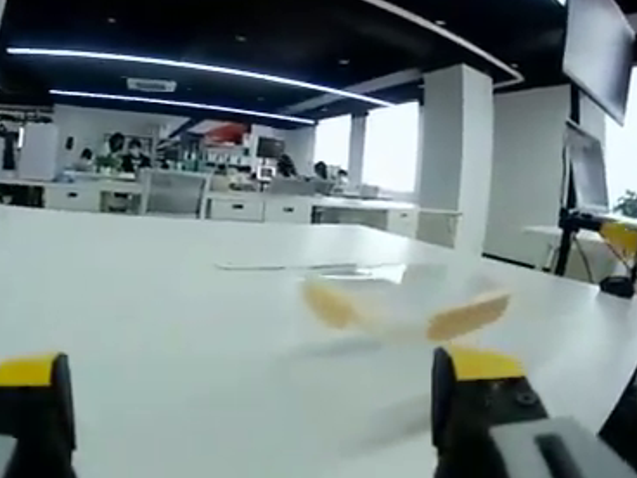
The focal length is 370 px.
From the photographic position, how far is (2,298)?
299 millimetres

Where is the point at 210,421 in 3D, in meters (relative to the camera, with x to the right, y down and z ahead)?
(-0.066, 0.127, 0.219)

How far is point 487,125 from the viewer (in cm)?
453.7

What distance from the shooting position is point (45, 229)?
2.244ft

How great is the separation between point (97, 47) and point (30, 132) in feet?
9.147

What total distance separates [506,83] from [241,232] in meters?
5.457

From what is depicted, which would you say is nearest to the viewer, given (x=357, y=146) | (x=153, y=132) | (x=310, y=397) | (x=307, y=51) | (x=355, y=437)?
(x=355, y=437)

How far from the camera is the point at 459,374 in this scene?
9.4 cm

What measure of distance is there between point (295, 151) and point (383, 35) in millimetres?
2420

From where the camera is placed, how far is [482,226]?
4685 millimetres

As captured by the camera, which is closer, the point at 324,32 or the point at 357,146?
the point at 324,32

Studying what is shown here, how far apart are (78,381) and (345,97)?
19.568ft

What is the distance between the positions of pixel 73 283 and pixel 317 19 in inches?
157.78

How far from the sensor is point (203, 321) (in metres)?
0.390

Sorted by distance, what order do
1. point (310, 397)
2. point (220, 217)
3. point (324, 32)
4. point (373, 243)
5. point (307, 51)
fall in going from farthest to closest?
point (307, 51) > point (324, 32) > point (220, 217) > point (373, 243) > point (310, 397)

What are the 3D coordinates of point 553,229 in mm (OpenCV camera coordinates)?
(1754, 1, 2297)

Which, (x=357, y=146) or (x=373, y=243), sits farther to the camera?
(x=357, y=146)

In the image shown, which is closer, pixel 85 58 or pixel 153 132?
pixel 85 58

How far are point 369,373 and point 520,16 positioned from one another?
4.237 metres

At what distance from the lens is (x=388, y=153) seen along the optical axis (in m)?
5.892

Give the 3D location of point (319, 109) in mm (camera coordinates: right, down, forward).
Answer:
(57, -2129, 5829)

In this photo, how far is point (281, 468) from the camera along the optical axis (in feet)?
0.608

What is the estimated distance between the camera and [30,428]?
0.183 feet
